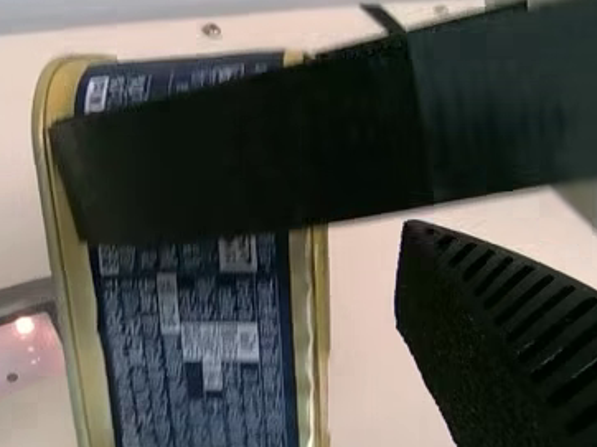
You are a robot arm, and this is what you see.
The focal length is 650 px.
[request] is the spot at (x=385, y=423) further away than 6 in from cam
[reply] yes
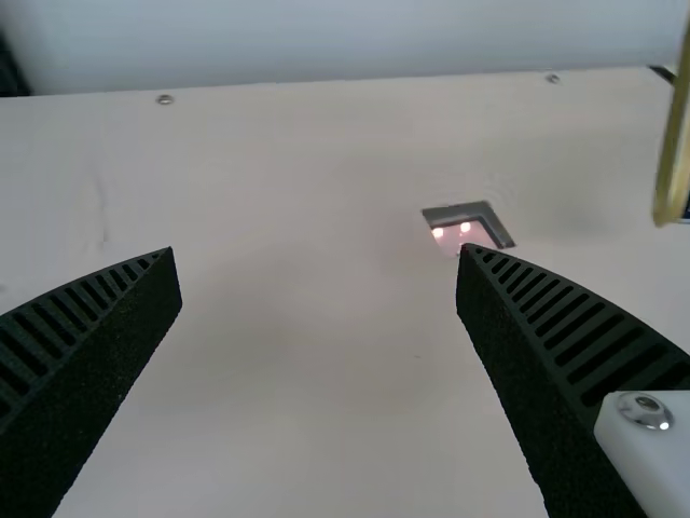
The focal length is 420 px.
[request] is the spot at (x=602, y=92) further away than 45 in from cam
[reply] no
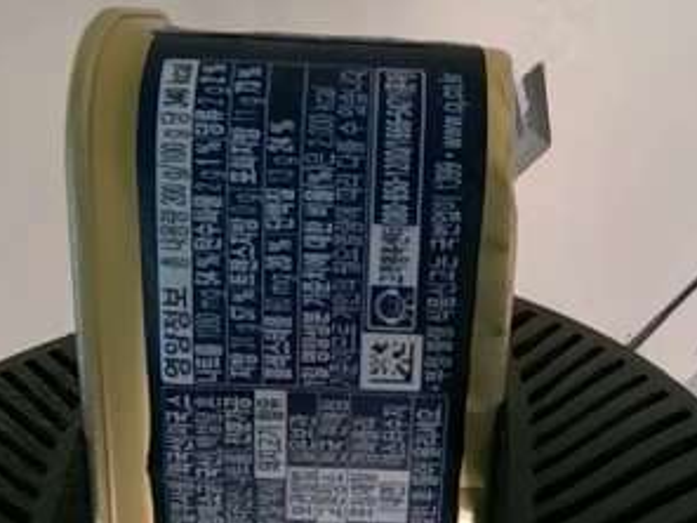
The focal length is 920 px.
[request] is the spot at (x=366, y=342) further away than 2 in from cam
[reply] yes
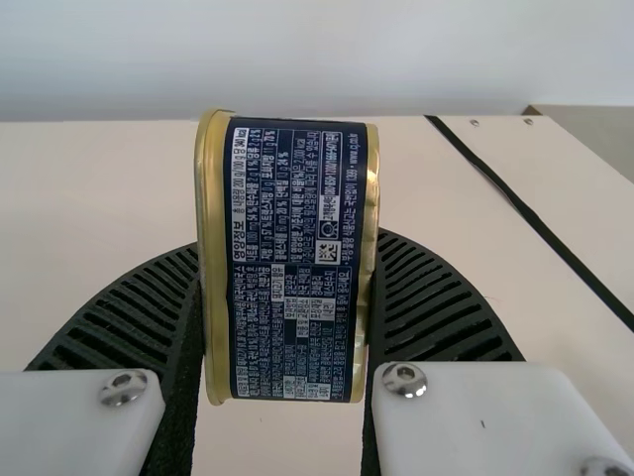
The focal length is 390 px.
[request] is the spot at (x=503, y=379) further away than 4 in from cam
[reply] no
